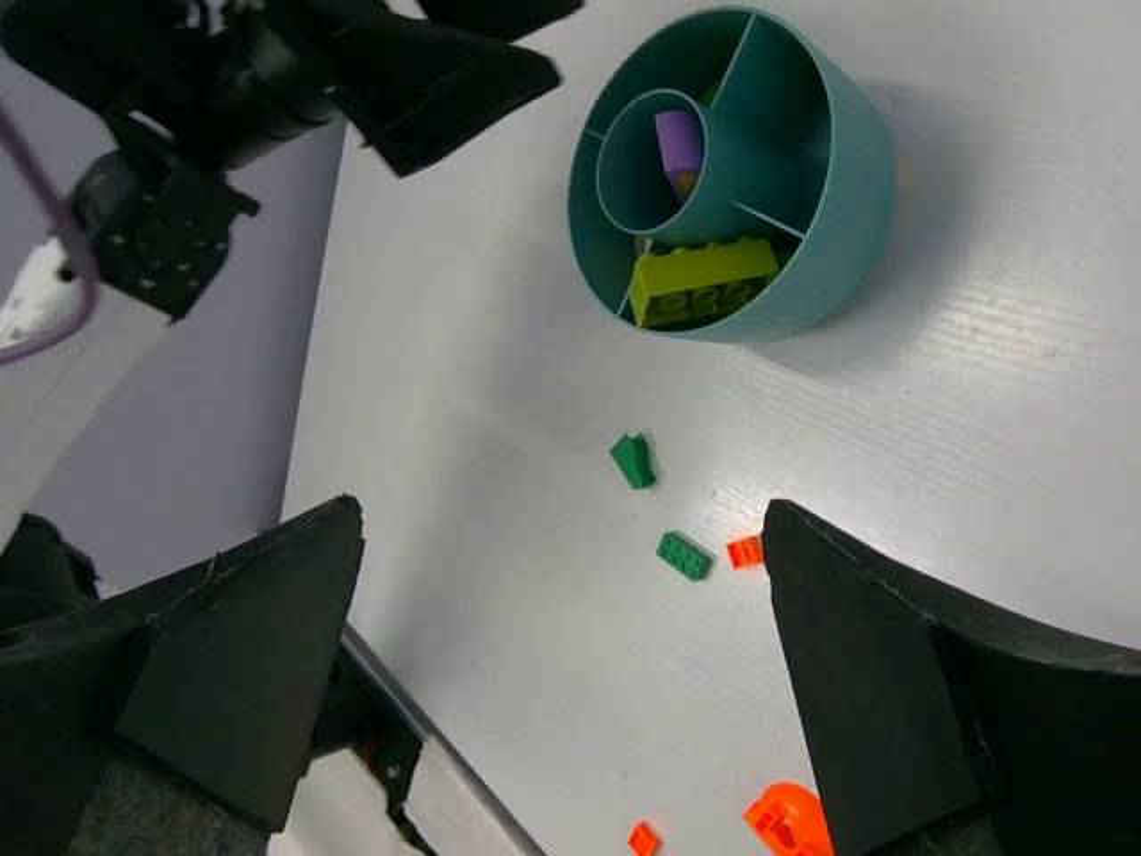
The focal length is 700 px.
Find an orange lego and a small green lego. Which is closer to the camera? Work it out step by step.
Orange lego: pixel (787, 815), depth ≈ 38.2 cm
Small green lego: pixel (680, 551), depth ≈ 43.2 cm
Comparison: 38.2 < 43.2
Answer: orange lego
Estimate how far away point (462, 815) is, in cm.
59.1
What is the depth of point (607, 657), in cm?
48.3
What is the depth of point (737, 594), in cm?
41.2
